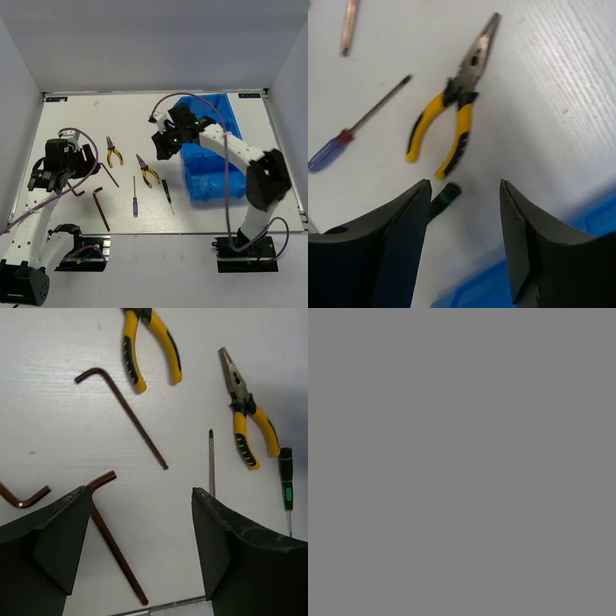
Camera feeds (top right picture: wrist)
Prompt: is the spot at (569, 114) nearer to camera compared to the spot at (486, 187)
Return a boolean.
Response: True

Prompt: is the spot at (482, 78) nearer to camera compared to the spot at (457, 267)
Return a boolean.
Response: True

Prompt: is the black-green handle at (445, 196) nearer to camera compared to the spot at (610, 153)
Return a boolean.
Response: False

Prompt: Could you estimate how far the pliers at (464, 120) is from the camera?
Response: 0.243 meters.

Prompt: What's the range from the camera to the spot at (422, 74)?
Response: 0.259 meters.

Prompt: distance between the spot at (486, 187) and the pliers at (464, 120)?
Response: 0.075 meters.

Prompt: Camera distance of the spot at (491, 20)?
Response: 0.227 meters.

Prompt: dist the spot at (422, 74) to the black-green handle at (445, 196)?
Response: 0.128 meters.

